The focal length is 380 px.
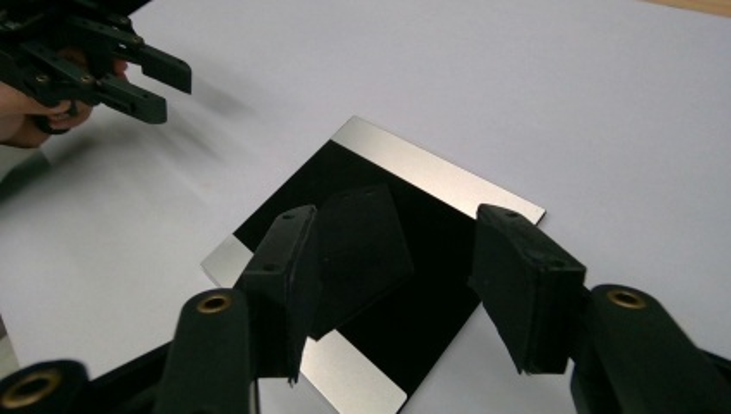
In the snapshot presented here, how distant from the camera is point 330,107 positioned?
0.313 metres

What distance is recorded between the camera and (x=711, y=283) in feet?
0.612

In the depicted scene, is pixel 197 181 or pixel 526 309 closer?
pixel 526 309

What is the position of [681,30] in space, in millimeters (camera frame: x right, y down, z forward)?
(237, -132, 279)

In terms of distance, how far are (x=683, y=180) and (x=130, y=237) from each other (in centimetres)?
37.3

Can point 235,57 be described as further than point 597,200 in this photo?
Yes

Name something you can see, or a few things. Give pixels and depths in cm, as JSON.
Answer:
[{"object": "plate", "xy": [431, 185], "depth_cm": 24.9}]

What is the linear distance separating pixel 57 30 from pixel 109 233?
151mm

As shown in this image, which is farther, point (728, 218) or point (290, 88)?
point (290, 88)

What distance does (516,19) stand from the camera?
1.061 feet

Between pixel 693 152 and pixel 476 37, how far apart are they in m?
0.181

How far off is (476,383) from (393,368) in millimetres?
41

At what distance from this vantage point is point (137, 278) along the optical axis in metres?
0.262

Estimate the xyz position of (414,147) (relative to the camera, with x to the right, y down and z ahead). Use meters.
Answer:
(0.036, -0.042, 0.270)

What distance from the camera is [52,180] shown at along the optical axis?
340 millimetres

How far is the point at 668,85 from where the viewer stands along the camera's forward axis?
0.838 feet

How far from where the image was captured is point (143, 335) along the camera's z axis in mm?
237

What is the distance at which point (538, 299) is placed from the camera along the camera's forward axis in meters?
0.072
